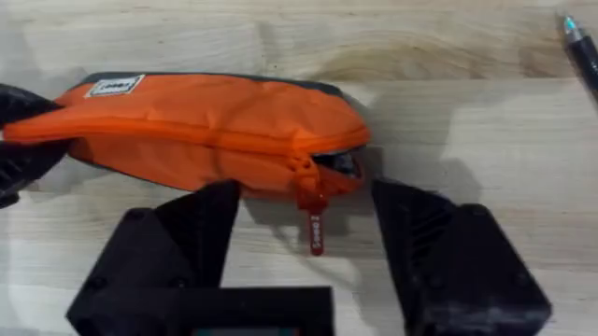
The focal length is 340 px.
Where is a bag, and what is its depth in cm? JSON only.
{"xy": [183, 130], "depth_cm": 17.3}
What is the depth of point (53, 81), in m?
0.287
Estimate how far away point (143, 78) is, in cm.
23.0
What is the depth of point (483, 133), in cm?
24.2
